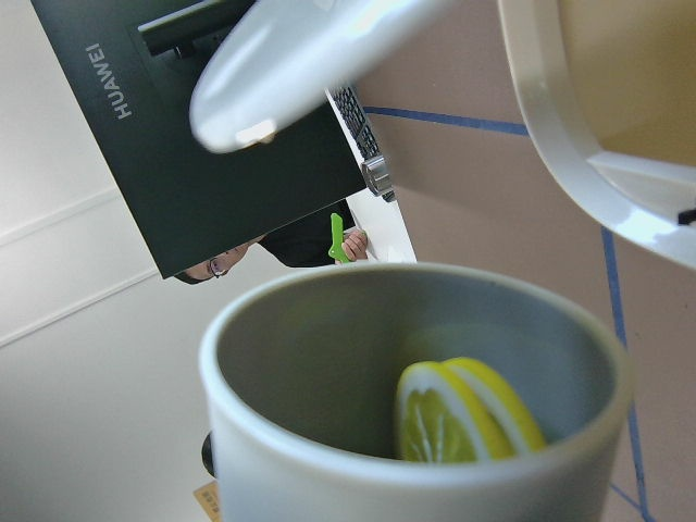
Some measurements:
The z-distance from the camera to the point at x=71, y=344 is 246.7 centimetres.
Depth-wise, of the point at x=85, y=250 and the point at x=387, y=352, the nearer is the point at x=387, y=352.
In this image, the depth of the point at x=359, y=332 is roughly 15.0 centimetres.
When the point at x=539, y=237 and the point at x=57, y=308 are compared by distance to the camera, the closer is the point at x=539, y=237.
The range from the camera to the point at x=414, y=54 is 50.4 centimetres.
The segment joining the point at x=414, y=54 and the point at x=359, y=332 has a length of 42.5 centimetres.
